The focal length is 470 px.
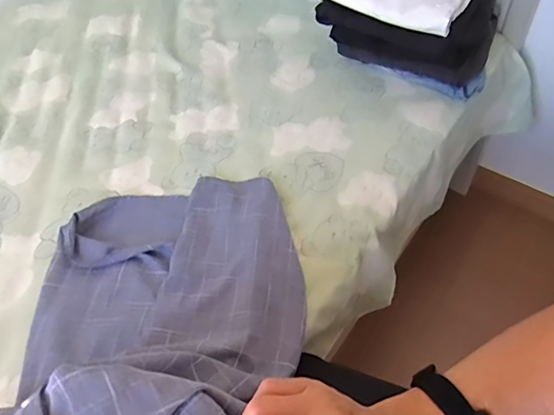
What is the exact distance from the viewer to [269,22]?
44.01 inches

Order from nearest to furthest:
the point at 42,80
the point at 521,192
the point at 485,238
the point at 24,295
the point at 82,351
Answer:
the point at 82,351, the point at 24,295, the point at 42,80, the point at 521,192, the point at 485,238

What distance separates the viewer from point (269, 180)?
0.767 m

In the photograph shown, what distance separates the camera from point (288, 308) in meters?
0.624

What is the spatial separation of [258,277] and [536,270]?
125.3 centimetres

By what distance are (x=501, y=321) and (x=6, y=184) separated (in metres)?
1.520

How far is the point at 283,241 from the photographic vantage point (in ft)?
2.237

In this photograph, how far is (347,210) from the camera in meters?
0.730

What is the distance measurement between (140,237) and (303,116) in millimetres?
375

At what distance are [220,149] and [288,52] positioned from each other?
1.085ft

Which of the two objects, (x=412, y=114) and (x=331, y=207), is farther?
(x=412, y=114)

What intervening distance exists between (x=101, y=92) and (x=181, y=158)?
27.8 cm

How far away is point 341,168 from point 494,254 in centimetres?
104.3

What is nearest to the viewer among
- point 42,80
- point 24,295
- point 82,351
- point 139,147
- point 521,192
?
point 82,351

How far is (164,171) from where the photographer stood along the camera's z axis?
32.84 inches

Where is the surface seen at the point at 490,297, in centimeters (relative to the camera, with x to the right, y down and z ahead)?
(75.8, 32.0, 161.9)

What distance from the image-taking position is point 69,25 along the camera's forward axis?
116.0cm

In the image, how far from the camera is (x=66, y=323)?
24.97 inches

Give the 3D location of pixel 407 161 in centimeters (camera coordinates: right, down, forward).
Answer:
(22.7, -8.1, 79.3)

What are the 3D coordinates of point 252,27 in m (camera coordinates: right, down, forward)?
(-0.061, -0.451, 1.160)

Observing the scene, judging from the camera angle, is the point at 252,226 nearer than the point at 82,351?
No

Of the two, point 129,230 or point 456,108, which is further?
point 456,108

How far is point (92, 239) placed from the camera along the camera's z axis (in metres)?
0.716
